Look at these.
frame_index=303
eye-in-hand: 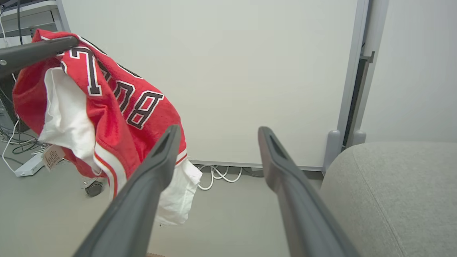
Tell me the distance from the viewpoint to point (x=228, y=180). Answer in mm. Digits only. 868
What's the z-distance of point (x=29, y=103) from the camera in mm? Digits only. 203
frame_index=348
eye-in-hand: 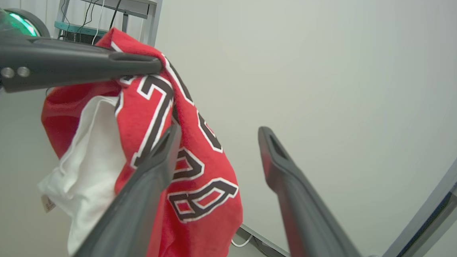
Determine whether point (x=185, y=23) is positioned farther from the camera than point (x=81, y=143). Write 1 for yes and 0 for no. 1
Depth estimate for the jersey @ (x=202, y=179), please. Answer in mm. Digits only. 133
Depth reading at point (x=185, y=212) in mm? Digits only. 146
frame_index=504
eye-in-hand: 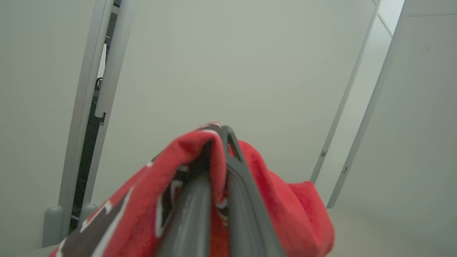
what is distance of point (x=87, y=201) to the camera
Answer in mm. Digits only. 521
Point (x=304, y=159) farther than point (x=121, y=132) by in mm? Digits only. 564
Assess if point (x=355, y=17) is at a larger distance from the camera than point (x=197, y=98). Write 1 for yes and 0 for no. 1
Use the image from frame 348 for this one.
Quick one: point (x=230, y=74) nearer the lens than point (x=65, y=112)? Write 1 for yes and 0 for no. 0
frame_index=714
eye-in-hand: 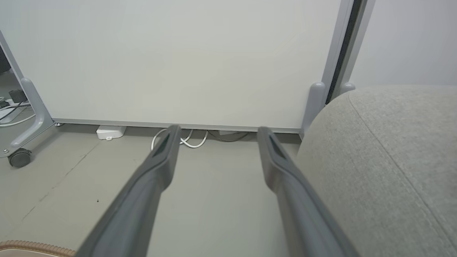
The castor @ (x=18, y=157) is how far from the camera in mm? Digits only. 604
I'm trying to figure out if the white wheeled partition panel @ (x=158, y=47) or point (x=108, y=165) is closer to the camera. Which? white wheeled partition panel @ (x=158, y=47)
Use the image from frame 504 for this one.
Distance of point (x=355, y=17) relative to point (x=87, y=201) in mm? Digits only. 1282
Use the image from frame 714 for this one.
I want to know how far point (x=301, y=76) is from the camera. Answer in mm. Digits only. 557
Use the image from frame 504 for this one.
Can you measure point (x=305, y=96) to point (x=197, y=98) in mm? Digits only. 528
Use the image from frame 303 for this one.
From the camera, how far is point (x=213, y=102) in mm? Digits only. 733
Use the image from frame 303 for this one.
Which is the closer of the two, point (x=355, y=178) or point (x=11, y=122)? point (x=355, y=178)
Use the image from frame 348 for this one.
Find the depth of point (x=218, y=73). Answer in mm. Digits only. 663
